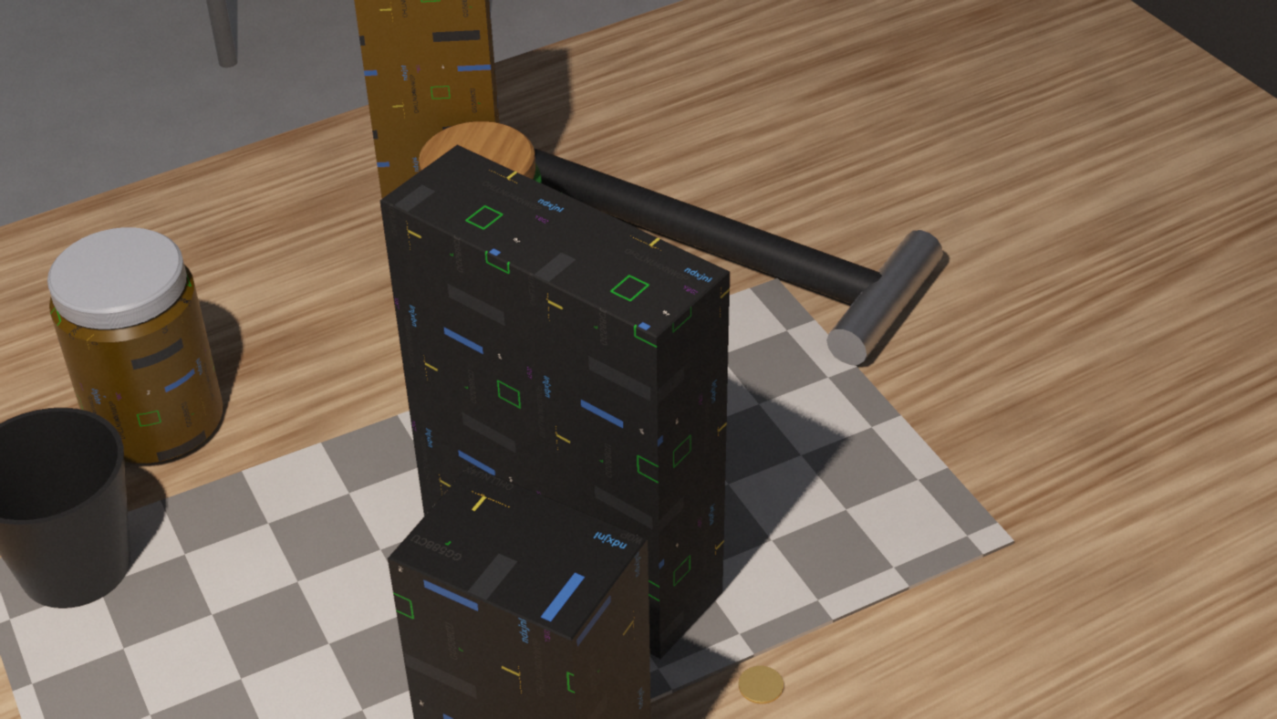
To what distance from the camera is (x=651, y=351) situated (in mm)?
812

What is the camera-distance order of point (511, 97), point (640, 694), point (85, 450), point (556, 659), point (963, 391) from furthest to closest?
1. point (511, 97)
2. point (963, 391)
3. point (85, 450)
4. point (640, 694)
5. point (556, 659)

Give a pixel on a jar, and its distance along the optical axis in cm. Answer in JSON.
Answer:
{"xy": [136, 340], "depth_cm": 100.3}

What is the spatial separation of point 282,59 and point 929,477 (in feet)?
6.303

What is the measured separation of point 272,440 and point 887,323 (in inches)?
14.81

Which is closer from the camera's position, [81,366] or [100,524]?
[100,524]

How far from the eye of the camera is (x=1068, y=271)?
118.6cm

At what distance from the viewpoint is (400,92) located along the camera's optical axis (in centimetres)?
111.2

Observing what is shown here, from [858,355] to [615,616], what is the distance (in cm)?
36.4

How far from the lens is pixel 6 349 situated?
1148mm

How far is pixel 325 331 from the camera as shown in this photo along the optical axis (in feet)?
3.789

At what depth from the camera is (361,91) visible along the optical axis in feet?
8.852

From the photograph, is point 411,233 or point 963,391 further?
point 963,391

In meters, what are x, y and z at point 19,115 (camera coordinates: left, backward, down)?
(0.897, -2.667, -0.354)

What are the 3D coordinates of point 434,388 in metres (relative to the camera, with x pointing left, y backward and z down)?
(0.105, -0.945, 0.015)

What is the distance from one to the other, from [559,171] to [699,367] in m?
0.408

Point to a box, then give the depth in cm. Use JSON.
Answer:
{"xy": [566, 364], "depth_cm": 85.9}

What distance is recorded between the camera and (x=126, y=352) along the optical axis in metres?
1.007

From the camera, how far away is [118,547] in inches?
38.68
